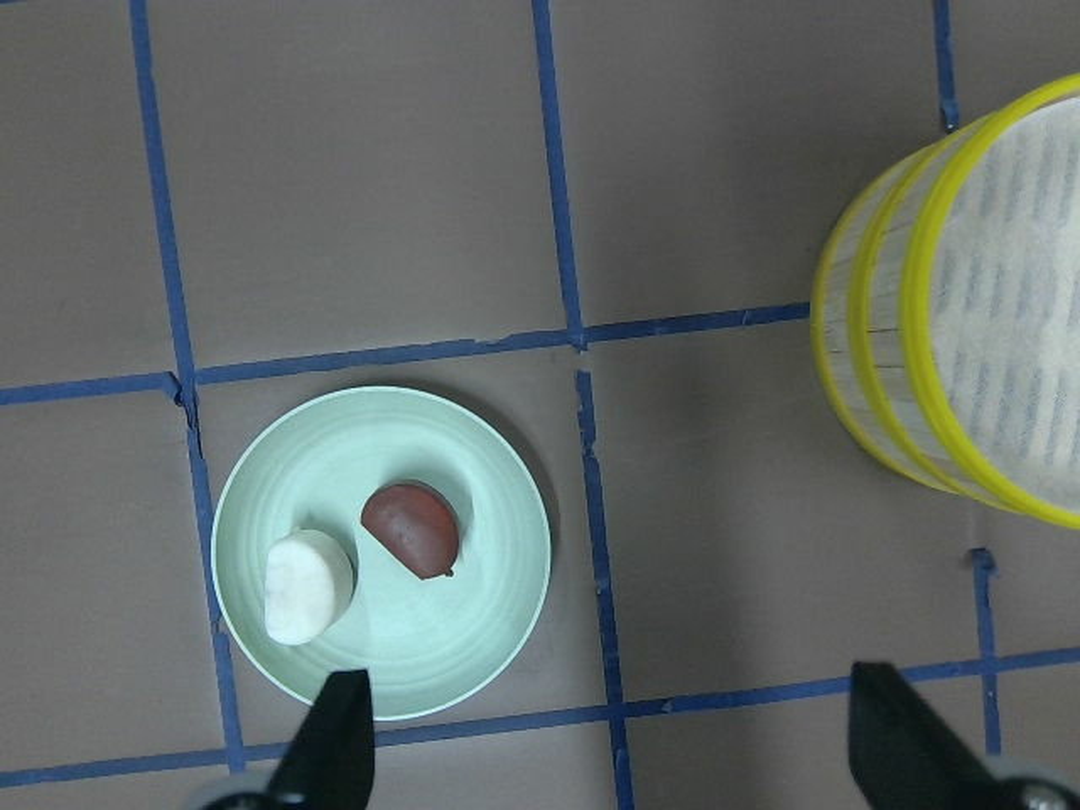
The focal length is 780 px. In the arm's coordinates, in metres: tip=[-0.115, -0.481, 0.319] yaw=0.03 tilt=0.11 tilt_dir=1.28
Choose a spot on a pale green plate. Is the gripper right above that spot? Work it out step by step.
Pale green plate: pixel (432, 640)
Where the gripper would land: (551, 496)
Gap right in the image ≈ -0.076 m
Gap up in the image ≈ -0.088 m
Image right, in the arm's axes = (cos(yaw), sin(yaw)) = (cos(0.03), sin(0.03)) = (1.000, 0.030)
Image up, in the arm's axes = (-sin(yaw), cos(yaw)) = (-0.030, 1.000)
Move = gap right × image right + gap up × image up = -0.076 × (1.000, 0.030) + (-0.088) × (-0.030, 1.000) = (-0.073, -0.090) m
New position = tip + move = (-0.115, -0.481) + (-0.073, -0.090) = (-0.188, -0.571) m
Length of the move = √((-0.073)² + (-0.090)²) = 0.116 m
Lined up (within 0.02 m)? 0.116 ≥ 0.02, so no
